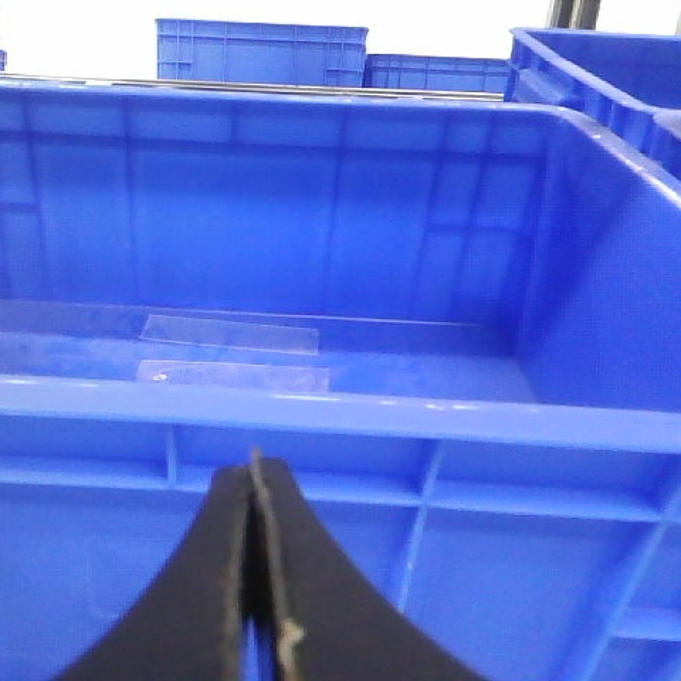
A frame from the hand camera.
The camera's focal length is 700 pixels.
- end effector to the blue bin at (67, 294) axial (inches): 15.5
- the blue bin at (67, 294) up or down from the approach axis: down
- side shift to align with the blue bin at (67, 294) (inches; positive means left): 5.2
